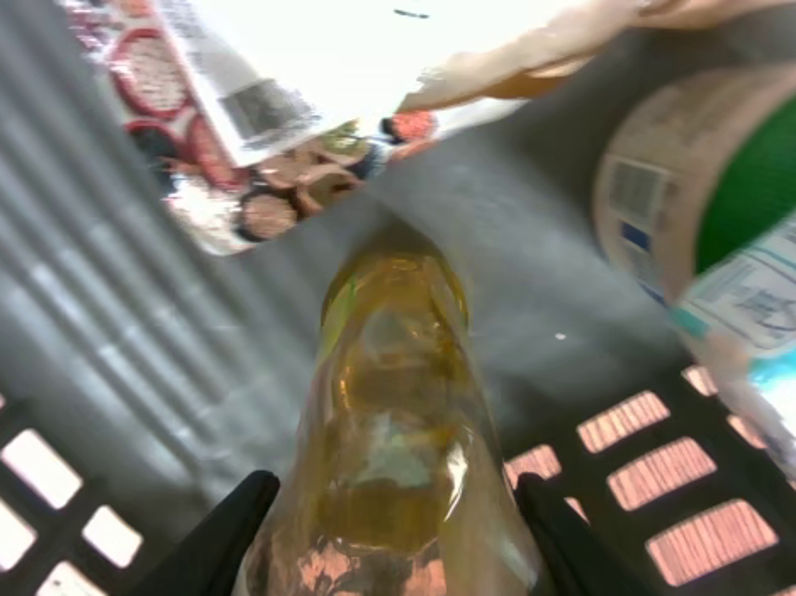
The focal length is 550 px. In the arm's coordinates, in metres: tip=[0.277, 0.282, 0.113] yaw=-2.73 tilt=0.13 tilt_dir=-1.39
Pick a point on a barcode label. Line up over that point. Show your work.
Barcode label: at (639, 180)
Where the gripper would land: (383, 319)
Gap right in the picture: about 0.062 m
Gap up in the picture: about 0.049 m
Picture right, in the arm's axes = (cos(yaw), sin(yaw)) = (cos(-2.73), sin(-2.73)) = (-0.916, -0.400)
Picture up, in the arm's axes = (-sin(yaw), cos(yaw)) = (0.400, -0.916)
Move = gap right * picture right + gap up * picture up = 0.062 * (-0.916, -0.400) + 0.049 * (0.400, -0.916) = (-0.037, -0.070) m
Target = tip + move = (0.277, 0.282) + (-0.037, -0.070) = (0.240, 0.212) m
Distance to move = sqrt((-0.037)^2 + (-0.070)^2) = 0.079 m
Already lined up (within 0.02 m)? 0.079 >= 0.02, so no
